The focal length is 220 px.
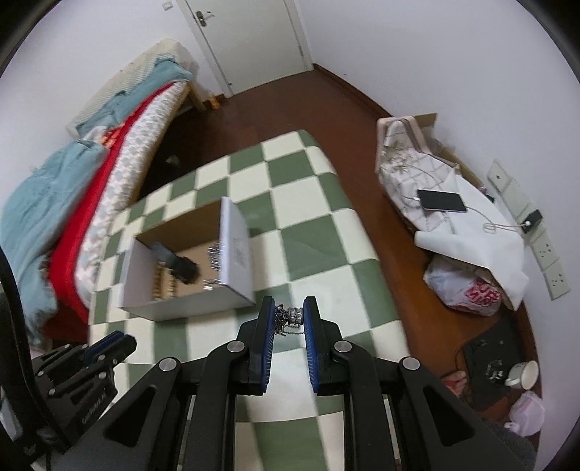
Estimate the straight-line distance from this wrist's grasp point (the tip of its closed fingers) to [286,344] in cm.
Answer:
12.2

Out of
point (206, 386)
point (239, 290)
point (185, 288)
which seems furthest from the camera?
point (185, 288)

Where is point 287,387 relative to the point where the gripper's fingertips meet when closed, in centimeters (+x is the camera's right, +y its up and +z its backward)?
(-0.2, -11.3, -7.4)

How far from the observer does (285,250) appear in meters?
0.286

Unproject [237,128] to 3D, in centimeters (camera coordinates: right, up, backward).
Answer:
(-35.4, 82.1, -137.8)

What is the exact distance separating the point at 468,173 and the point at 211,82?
7.104 feet

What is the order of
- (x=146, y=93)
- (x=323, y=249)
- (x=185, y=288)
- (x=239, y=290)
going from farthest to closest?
(x=146, y=93)
(x=185, y=288)
(x=323, y=249)
(x=239, y=290)

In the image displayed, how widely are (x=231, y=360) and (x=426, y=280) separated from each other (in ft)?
2.273

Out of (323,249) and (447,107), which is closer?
(323,249)

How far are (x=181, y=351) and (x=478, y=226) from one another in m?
0.678

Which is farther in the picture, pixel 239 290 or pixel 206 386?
pixel 239 290

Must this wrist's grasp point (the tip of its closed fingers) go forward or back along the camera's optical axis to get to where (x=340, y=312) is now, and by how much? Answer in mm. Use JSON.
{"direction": "forward", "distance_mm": 101}

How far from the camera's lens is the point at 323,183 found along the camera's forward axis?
0.325 metres

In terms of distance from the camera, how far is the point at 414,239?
688 mm

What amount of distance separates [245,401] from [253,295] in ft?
0.424

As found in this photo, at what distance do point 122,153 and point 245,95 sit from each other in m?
1.474

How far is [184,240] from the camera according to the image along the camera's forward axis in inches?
12.39

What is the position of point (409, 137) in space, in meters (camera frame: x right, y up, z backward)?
(0.388, 0.350, -0.579)

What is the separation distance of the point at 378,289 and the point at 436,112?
79.8 cm

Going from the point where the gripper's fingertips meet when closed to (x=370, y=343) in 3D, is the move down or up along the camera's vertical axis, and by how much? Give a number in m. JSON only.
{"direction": "down", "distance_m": 0.064}

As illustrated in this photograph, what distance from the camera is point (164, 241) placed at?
0.310 meters

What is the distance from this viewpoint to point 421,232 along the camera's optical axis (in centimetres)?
49.4

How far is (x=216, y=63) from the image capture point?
1.465m

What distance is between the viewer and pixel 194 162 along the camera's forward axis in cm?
129.6

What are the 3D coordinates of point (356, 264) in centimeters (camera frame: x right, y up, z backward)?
(8.0, -2.1, -25.2)

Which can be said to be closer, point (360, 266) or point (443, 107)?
point (360, 266)

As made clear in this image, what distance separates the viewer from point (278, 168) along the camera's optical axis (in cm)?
36.9
